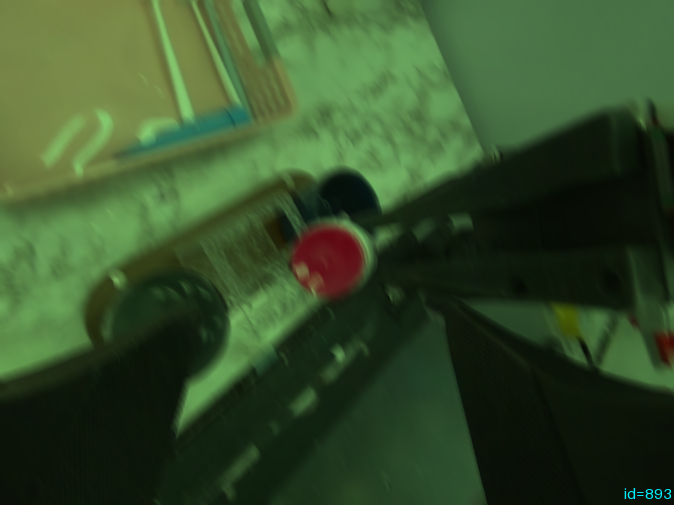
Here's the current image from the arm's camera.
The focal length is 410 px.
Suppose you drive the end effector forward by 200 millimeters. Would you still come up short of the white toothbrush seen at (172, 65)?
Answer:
Yes
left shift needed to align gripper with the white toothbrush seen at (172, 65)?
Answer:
Yes
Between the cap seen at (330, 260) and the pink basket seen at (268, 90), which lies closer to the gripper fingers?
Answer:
cap
